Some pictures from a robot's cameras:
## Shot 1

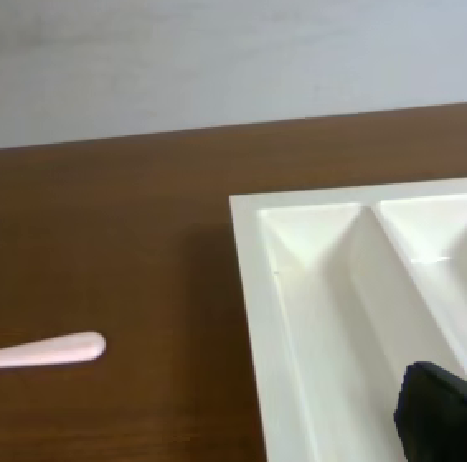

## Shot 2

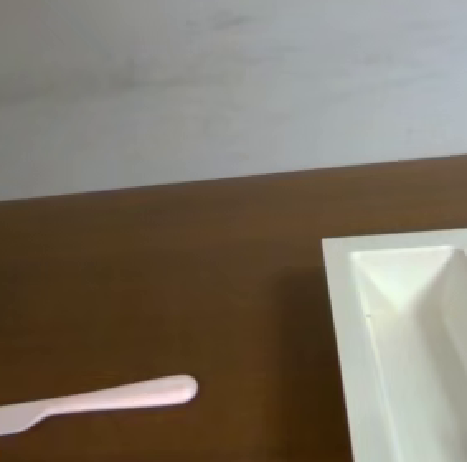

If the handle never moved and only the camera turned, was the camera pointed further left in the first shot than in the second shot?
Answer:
no
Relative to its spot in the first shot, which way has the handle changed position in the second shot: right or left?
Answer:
right
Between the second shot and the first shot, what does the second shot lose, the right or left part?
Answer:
right
